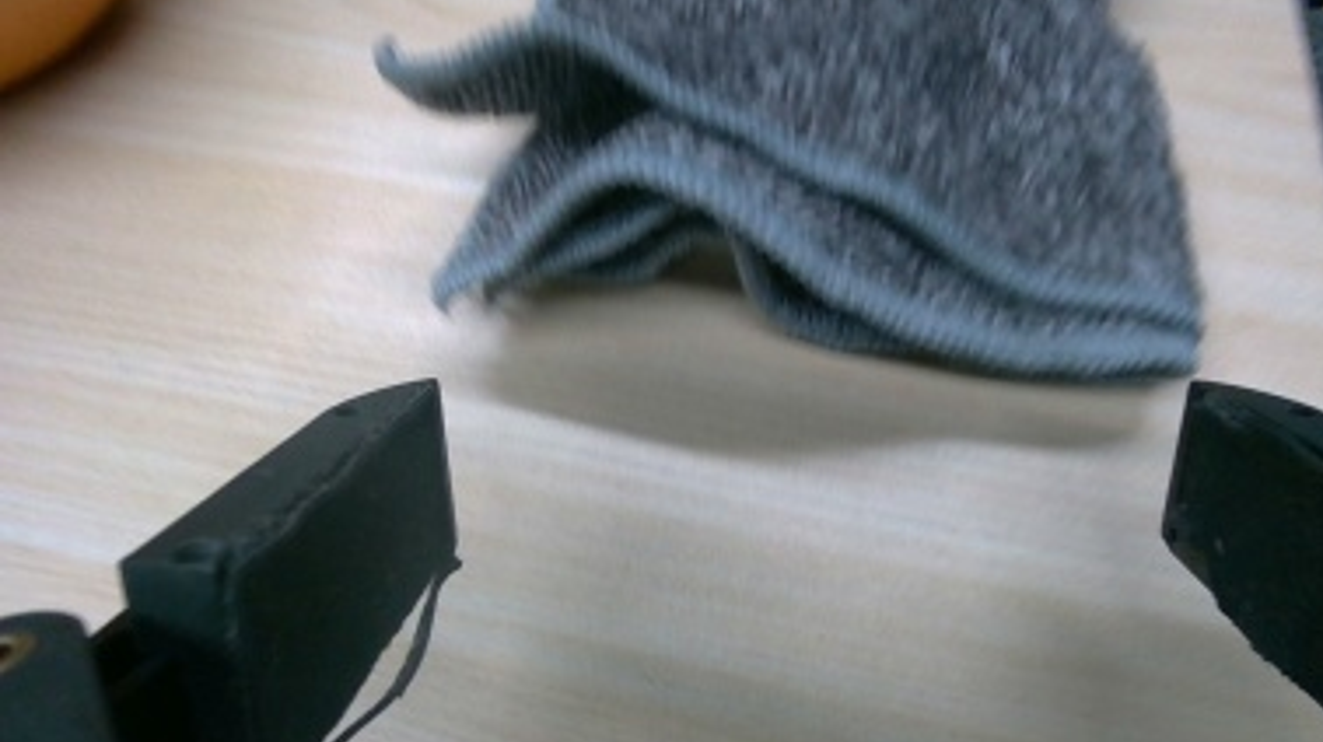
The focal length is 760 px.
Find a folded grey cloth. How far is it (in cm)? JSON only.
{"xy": [876, 127], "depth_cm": 11.3}
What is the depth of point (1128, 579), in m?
0.11
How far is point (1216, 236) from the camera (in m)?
0.14
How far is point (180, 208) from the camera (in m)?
0.15
